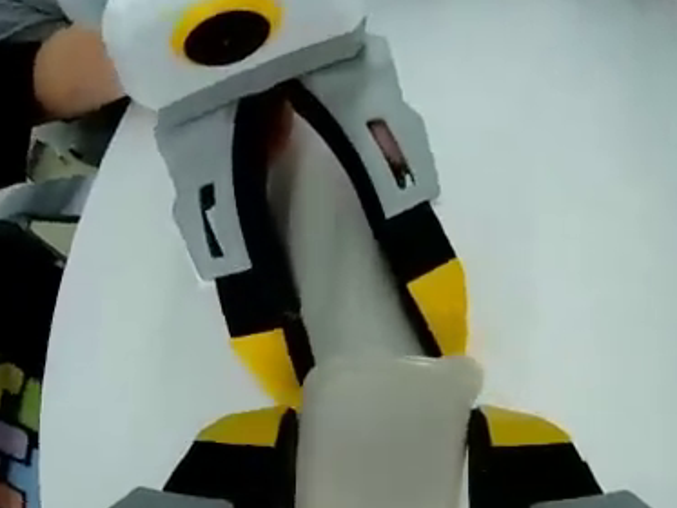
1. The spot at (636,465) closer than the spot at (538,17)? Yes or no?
yes
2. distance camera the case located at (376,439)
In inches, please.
about 4.2 inches
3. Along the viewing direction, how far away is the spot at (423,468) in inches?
about 4.0 inches
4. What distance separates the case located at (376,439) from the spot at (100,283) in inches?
about 7.2 inches
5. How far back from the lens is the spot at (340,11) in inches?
about 3.3 inches
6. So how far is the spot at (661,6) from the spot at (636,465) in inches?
about 14.2 inches
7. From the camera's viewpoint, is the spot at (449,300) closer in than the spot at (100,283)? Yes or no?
yes
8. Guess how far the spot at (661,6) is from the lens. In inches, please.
about 7.5 inches
